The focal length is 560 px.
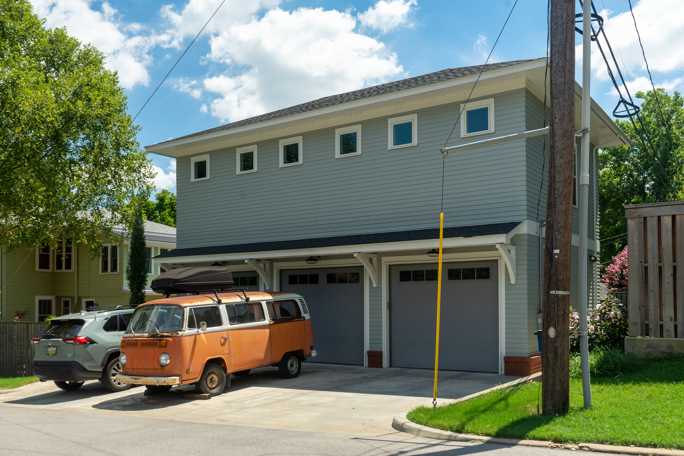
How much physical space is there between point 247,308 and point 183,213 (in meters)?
8.83

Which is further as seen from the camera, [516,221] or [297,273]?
[297,273]

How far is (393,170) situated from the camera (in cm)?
1538

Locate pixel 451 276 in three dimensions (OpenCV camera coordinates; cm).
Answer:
(277, 124, 1419)

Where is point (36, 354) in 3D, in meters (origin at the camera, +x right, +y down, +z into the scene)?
(-6.87, 2.84, 12.59)

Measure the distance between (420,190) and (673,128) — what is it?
28.0m

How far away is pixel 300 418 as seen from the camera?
9.22 meters

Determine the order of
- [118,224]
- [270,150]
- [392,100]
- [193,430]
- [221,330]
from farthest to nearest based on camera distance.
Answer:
1. [118,224]
2. [270,150]
3. [392,100]
4. [221,330]
5. [193,430]

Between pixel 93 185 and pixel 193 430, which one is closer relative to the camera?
pixel 193 430

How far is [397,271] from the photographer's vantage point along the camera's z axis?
15148 millimetres

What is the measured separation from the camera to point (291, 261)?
17.1 m

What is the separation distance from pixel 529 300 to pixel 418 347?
3.20m

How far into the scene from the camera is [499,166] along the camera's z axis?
44.4ft

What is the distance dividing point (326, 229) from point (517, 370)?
6.72 meters

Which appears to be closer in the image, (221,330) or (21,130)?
(221,330)

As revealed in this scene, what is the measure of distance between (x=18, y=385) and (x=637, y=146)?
35532mm

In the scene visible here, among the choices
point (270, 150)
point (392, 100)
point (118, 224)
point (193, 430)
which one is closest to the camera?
point (193, 430)

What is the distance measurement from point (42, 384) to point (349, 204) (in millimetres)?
9472

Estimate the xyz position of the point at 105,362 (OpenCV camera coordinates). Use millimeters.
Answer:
(-5283, 2993, 12469)

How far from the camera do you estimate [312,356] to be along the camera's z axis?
16.3 meters

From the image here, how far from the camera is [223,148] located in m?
19.2

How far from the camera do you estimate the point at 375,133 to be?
52.0ft

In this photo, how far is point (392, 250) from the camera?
13.7 m
